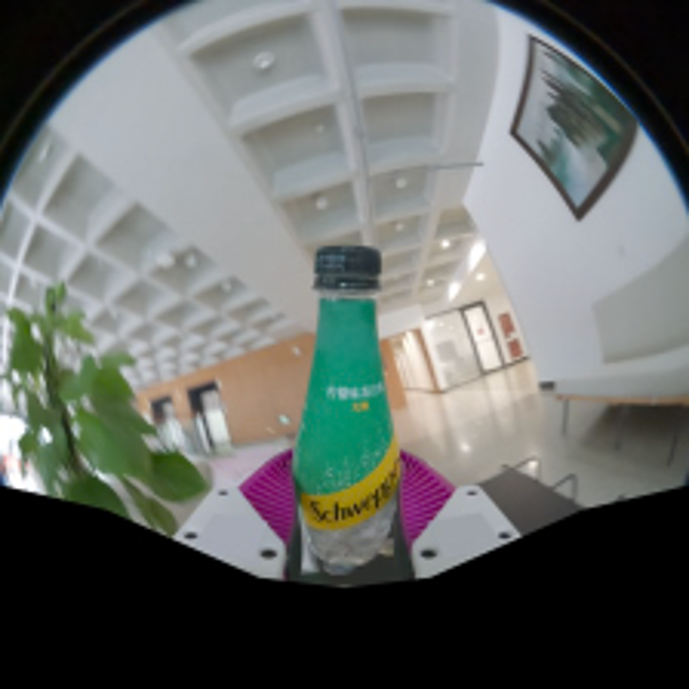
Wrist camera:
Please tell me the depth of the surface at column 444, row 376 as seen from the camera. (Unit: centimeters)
746.9 cm
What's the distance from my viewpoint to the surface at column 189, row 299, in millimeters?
4019 mm
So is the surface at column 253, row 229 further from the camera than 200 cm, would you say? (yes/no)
Yes
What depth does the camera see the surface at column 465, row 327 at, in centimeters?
767.6 cm
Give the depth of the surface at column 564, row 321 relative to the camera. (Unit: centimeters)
208.6 cm
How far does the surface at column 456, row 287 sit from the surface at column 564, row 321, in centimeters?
491.0 cm
